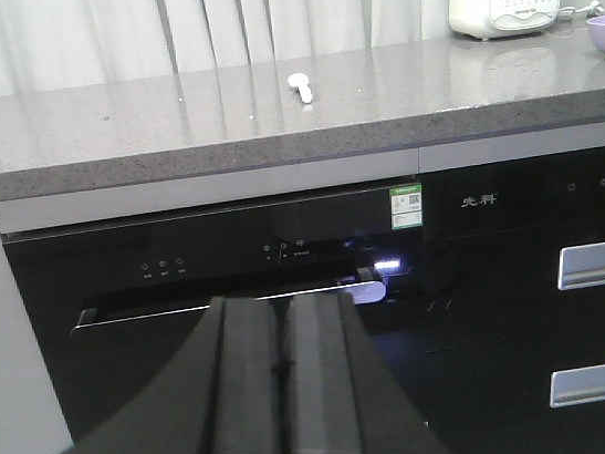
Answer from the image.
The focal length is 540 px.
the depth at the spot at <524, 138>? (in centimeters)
Maybe 76.9 centimeters.

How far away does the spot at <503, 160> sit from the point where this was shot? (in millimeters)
It's roughly 781 millimeters from the lens.

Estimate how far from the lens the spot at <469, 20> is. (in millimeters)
It's 1163 millimeters away.

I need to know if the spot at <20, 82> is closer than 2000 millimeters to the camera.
yep

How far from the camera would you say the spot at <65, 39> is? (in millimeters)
The spot at <65, 39> sits about 1252 millimeters away.

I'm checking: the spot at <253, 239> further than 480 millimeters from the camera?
yep

